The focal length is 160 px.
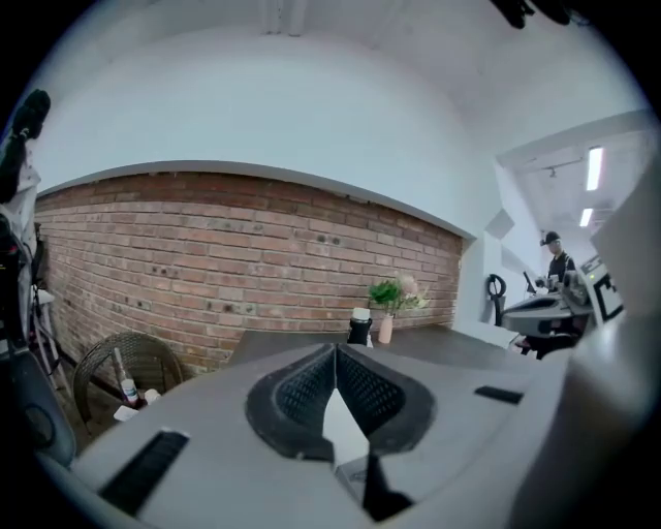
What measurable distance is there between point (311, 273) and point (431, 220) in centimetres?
77.1

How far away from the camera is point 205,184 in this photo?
54.5cm

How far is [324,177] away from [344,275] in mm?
448

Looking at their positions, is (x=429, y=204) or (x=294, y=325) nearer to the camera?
(x=294, y=325)

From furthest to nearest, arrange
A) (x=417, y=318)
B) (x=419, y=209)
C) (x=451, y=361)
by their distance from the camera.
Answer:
(x=417, y=318)
(x=419, y=209)
(x=451, y=361)

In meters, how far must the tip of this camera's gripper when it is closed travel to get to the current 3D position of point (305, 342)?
0.571

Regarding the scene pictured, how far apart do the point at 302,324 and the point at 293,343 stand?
4.74 inches

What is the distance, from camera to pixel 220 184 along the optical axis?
56.9cm

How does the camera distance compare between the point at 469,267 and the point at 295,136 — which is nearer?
the point at 295,136

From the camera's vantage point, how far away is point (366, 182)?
627 mm

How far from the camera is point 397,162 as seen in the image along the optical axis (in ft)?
2.217

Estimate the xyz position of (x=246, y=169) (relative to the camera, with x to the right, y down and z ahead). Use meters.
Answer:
(-0.352, -0.386, 0.524)

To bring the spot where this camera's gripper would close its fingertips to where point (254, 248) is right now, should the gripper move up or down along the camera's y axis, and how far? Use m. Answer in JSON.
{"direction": "up", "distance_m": 0.126}

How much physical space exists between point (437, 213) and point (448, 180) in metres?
0.310

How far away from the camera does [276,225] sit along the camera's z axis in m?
0.654

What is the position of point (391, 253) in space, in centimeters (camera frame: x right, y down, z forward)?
(32.5, -6.5, 83.7)

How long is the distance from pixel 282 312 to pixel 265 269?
207 millimetres

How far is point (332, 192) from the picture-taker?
72.4 centimetres

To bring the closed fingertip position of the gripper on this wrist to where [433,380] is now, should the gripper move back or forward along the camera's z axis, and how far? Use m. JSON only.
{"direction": "back", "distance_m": 0.062}

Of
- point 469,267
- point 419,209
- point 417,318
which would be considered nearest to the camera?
point 419,209

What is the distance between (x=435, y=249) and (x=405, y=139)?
714mm

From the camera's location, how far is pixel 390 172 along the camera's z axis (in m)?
0.664

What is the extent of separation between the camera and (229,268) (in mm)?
596

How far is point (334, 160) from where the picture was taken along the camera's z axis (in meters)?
0.580

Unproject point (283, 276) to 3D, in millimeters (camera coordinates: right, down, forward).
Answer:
(-221, 49, 667)

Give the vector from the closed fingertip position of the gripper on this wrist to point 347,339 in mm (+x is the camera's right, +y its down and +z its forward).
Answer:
(51, 261, 513)

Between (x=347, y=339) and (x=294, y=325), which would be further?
(x=294, y=325)
